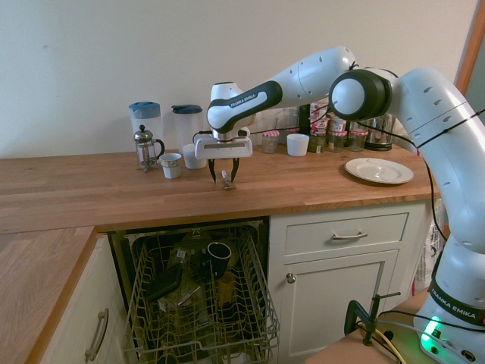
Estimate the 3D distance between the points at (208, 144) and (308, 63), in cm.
44.7
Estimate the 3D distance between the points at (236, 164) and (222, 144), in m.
0.096
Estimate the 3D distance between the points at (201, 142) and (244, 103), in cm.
27.8
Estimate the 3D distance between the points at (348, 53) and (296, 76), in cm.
12.2
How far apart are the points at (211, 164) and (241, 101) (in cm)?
32.6
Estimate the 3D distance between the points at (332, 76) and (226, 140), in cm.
44.0
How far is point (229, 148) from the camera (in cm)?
104.9
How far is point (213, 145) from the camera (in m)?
1.036
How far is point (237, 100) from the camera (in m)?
0.805
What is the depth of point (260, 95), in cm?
76.5
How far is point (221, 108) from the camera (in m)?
0.840
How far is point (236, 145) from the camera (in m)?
1.051
